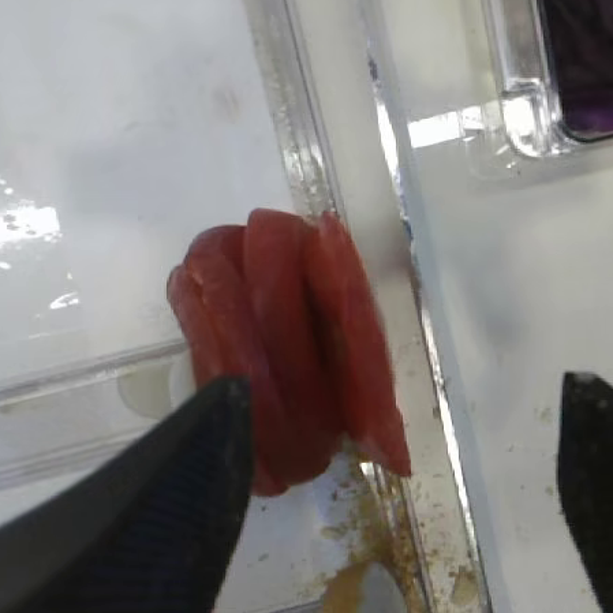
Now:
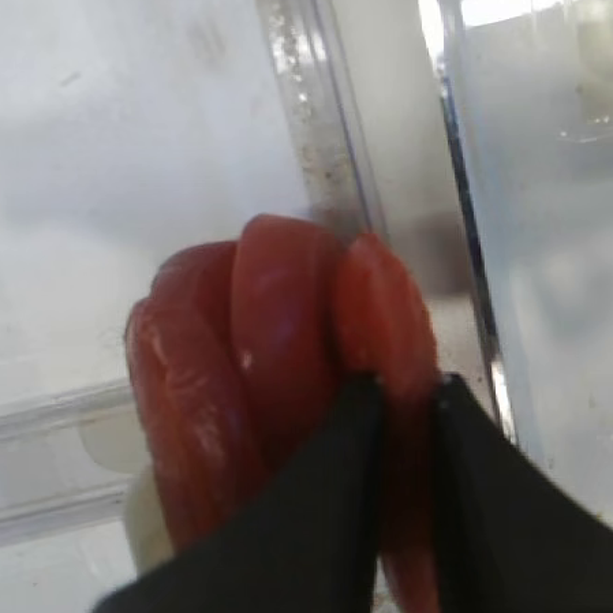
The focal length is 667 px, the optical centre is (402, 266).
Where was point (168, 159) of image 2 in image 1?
[195, 180]
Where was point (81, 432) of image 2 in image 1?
[119, 384]
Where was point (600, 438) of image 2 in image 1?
[507, 385]
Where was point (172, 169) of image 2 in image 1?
[198, 187]
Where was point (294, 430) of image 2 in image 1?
[285, 333]
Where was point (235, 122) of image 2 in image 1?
[243, 154]
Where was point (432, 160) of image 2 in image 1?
[380, 180]
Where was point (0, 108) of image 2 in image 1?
[79, 145]
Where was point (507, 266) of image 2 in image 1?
[435, 255]
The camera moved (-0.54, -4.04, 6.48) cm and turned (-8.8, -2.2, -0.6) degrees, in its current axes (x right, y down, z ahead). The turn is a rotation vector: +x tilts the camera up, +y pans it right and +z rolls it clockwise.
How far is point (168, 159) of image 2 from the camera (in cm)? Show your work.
In image 1: (195, 180)
Lens distortion: small
With the camera's turn undone = (195, 180) rotated by (8.8, 2.2, 0.6) degrees = (218, 72)
Disparity in y = 72 − 159 = -87 px
Pixels from centre = 72 − 266 = -194 px
Depth = (focal length × move down − pixels from centre × move ahead) / disparity = (667 × (-4.04) − (-194) × 6.48) / (-87) = (-2694.68 − (-1257.12)) / (-87) = -1437.56 / (-87) = 16.5 cm
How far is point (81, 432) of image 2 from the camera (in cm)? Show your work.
In image 1: (119, 384)
Lens distortion: small
With the camera's turn undone = (119, 384) rotated by (8.8, 2.2, 0.6) degrees = (152, 277)
Disparity in y = 277 − 432 = -155 px
Pixels from centre = 277 − 266 = 11 px
Depth = (focal length × move down − pixels from centre × move ahead) / disparity = (667 × (-4.04) − 11 × 6.48) / (-155) = (-2694.68 − 71.28) / (-155) = -2765.96 / (-155) = 17.8 cm
